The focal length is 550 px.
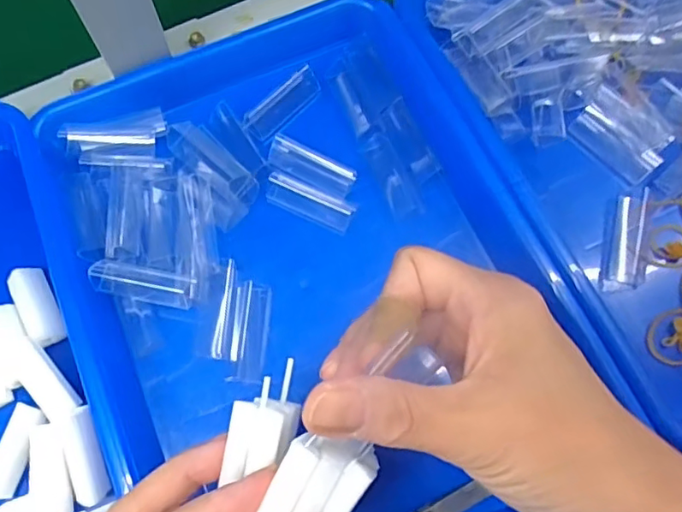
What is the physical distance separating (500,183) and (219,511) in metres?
0.23

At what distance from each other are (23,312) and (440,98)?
0.27 metres

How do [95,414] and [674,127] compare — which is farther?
[674,127]

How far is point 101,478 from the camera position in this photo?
261mm

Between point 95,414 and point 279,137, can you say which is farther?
point 279,137

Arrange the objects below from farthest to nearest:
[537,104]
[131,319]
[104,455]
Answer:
[537,104], [131,319], [104,455]

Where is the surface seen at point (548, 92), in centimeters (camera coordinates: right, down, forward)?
(12.9, -10.3, 35.6)

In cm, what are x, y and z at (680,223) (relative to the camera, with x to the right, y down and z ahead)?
(20.1, -1.9, 34.3)

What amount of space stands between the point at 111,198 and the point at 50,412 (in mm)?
123

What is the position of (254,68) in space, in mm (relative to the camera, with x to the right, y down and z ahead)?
(-57, -122, 356)

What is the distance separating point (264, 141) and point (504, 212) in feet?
0.48

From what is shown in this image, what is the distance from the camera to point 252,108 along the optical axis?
13.55 inches

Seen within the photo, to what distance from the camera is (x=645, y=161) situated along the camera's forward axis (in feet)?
1.13

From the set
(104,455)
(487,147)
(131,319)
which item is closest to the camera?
(104,455)

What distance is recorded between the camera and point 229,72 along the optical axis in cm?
35.2

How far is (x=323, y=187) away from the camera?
337 mm

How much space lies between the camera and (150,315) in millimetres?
297

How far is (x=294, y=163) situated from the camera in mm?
339

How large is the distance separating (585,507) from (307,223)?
20.7 centimetres

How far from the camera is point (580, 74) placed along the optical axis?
353mm

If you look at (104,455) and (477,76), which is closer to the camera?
(104,455)

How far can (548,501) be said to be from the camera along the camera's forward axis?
0.589 ft

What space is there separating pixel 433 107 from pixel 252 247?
138 mm
